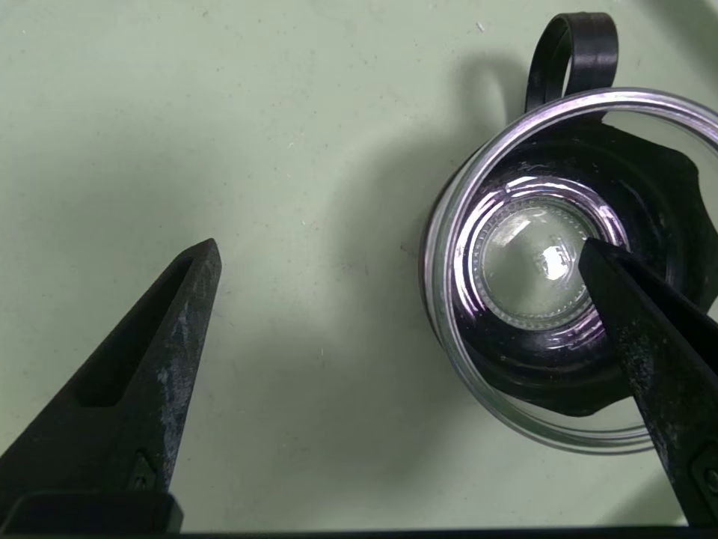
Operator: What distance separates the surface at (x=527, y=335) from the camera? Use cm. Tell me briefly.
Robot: It's roughly 13.7cm from the lens.
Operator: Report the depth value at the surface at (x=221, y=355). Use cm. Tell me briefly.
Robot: 15.2cm or so.
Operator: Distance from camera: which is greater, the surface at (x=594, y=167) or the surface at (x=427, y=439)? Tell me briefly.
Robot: The surface at (x=427, y=439) is more distant.
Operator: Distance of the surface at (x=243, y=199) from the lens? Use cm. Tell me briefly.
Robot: Somewhere near 15.0cm.
